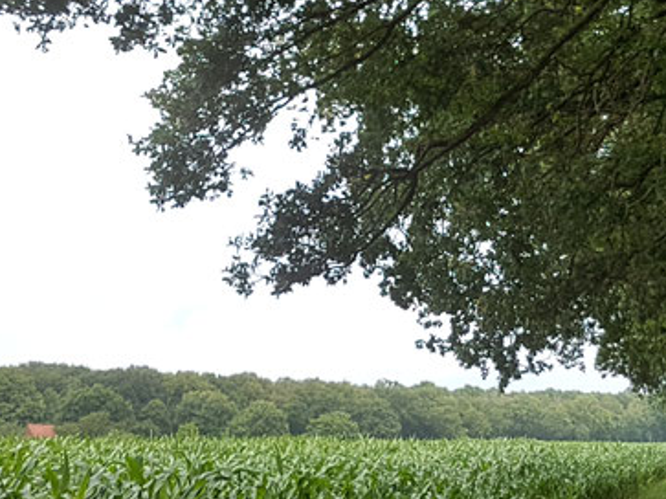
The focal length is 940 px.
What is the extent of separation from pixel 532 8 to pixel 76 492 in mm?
6416

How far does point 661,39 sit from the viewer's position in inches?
401

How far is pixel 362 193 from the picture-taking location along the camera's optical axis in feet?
29.3

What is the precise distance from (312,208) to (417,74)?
1.90 metres

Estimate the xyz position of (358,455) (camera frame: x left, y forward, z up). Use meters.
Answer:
(-0.56, 18.69, -4.13)

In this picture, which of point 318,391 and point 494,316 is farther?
point 318,391

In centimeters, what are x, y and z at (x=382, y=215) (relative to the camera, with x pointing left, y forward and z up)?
(-51, 921, 33)

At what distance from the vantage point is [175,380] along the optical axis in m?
30.2

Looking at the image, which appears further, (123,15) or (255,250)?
(255,250)

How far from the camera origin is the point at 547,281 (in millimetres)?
13720

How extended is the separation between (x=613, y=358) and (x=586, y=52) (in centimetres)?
1339

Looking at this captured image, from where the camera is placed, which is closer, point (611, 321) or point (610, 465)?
point (611, 321)

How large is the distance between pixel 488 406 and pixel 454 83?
203 feet

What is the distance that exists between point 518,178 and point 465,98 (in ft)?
4.48

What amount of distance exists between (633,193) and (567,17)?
9.44 feet

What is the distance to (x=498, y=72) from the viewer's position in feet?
31.5

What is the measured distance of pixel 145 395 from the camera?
2800 cm

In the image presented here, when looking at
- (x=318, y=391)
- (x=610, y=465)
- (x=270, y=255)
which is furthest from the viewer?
(x=318, y=391)

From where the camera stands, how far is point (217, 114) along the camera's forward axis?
8063 millimetres

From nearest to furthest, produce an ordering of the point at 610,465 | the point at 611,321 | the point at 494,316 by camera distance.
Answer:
the point at 494,316, the point at 611,321, the point at 610,465

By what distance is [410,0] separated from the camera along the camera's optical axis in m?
9.09

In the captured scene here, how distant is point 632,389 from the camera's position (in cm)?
2593

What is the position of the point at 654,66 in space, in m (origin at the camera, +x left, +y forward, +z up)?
(-3.76, 10.60, 2.14)
